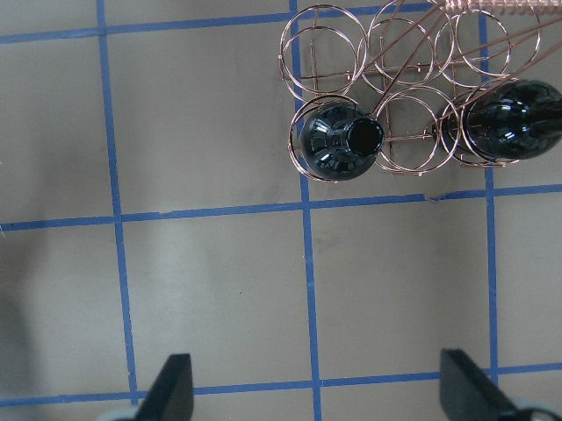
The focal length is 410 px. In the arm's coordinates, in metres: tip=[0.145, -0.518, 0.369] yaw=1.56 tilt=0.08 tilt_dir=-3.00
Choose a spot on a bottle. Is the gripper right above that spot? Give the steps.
Bottle: at (342, 138)
Going straight down, the gripper lands at: (297, 251)
Error right in the picture ≈ 0.029 m
Error up in the picture ≈ 0.105 m
Picture right, in the arm's axes = (cos(yaw), sin(yaw)) = (cos(1.56), sin(1.56)) = (0.011, 1.000)
Picture up, in the arm's axes = (-sin(yaw), cos(yaw)) = (-1.000, 0.011)
Move = error right × picture right + error up × picture up = 0.029 × (0.011, 1.000) + 0.105 × (-1.000, 0.011) = (-0.105, 0.030) m
Target = tip + move = (0.145, -0.518) + (-0.105, 0.030) = (0.040, -0.488) m
Distance to move = √((-0.105)² + 0.030²) = 0.109 m
Lined up (within 0.02 m)? 0.109 ≥ 0.02, so no
